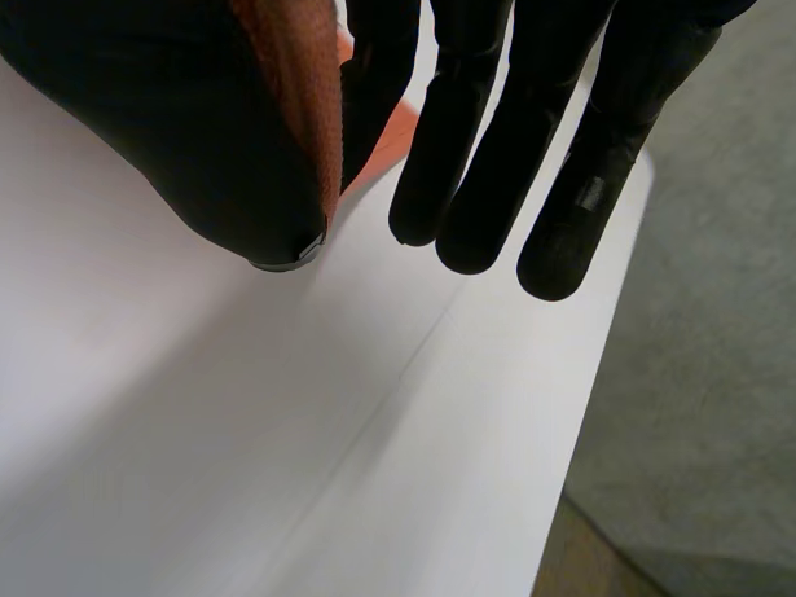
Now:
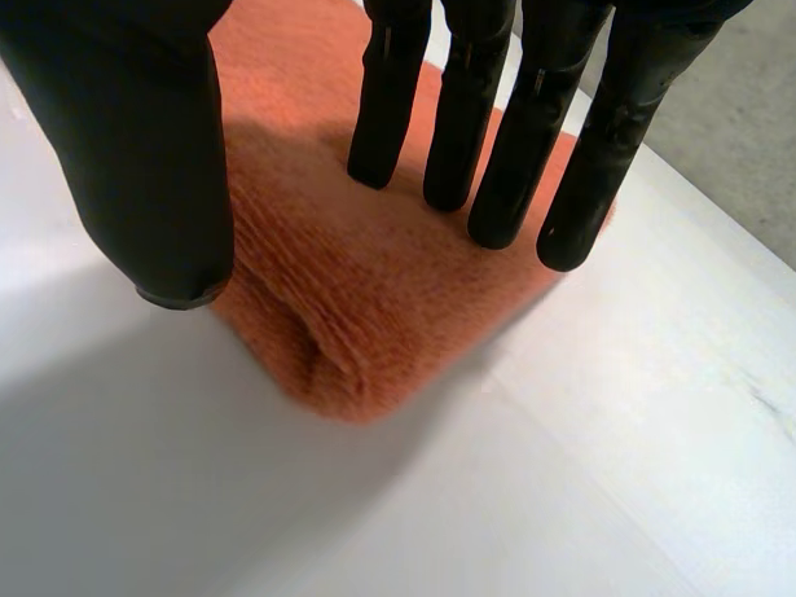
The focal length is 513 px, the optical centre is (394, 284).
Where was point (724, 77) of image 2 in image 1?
out of view
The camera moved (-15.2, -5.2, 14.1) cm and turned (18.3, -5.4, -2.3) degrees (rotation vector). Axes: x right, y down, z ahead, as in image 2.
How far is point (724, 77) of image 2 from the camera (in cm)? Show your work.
In image 1: out of view, so can't triangulate
Estimated depth ≈ 54.4 cm
